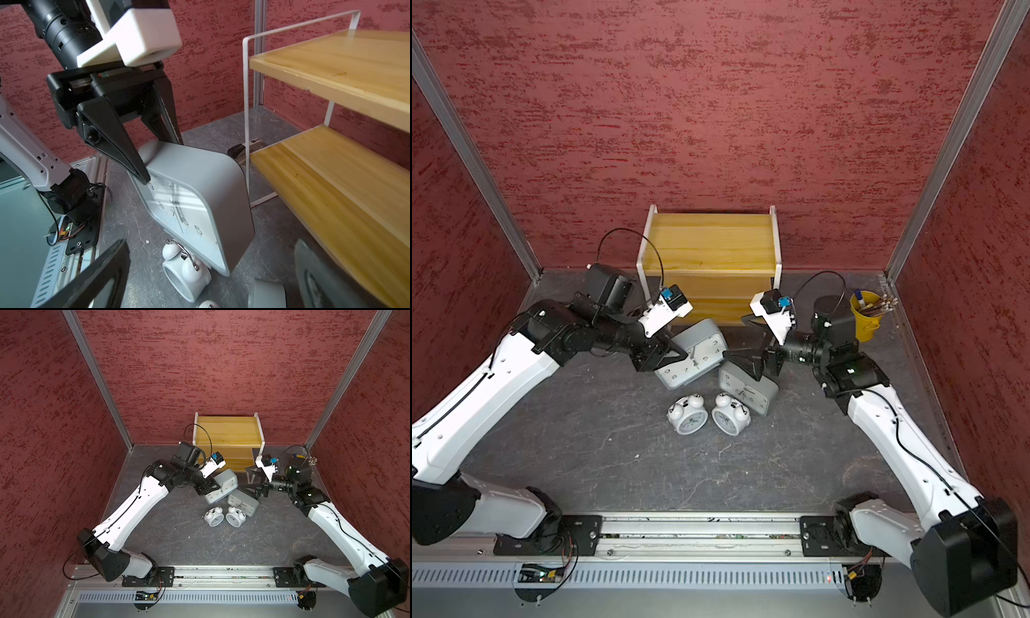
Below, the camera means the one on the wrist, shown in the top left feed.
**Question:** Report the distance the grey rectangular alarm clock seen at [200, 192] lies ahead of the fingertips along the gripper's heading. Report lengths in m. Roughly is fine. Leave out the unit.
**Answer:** 0.03

